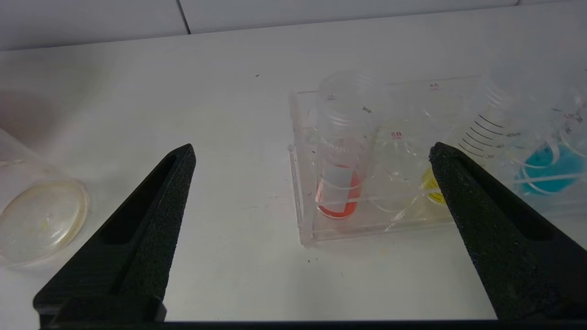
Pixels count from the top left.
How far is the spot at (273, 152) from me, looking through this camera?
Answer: That's 26.7cm.
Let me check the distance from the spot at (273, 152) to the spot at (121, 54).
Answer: It comes to 22.3cm.
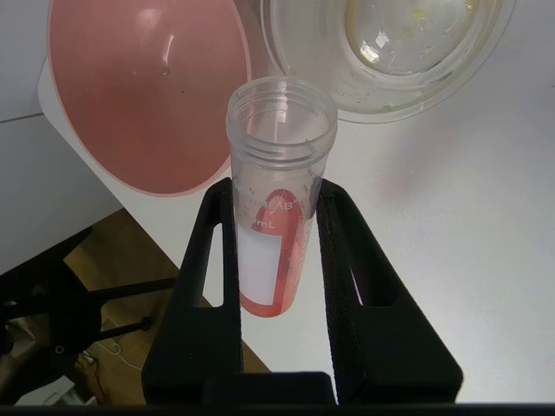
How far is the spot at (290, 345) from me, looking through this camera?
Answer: That's 35.1cm.
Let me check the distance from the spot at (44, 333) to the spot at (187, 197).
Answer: It comes to 87.3cm.
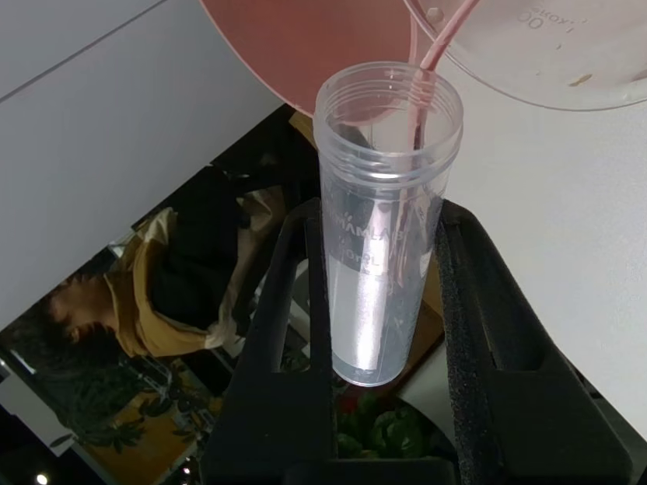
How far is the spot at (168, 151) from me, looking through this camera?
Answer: That's 60.9cm.
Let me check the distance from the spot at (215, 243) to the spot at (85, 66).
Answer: It comes to 74.0cm.
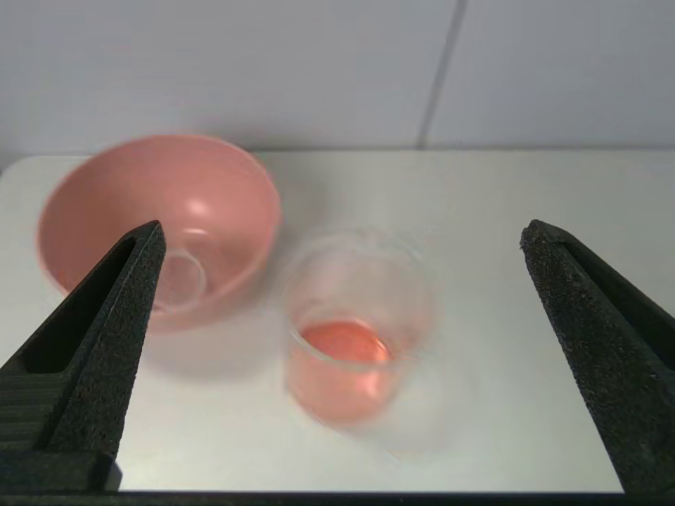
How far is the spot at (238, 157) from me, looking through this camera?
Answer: That's 31.7cm.
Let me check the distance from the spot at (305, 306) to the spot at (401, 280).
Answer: It comes to 7.9cm.
